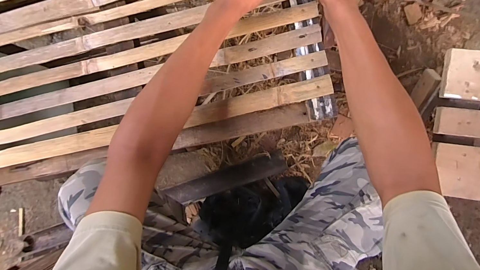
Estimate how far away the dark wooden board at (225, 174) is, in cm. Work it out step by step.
Edge pixels: (170, 196), (285, 159)
True span ≈ 38.8 cm
Apparent span = √((285 − 170)² + (196 − 159)²) = 121 px
Focal length ≈ 240 px
Depth = focal length × true span / apparent span = 240 × 38.8 / 121 = 77.0 cm
